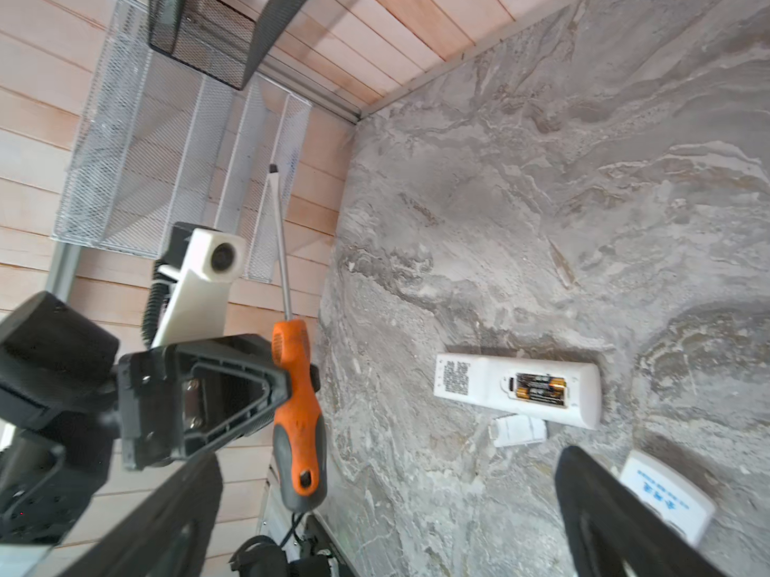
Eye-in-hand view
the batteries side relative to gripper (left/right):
Right.
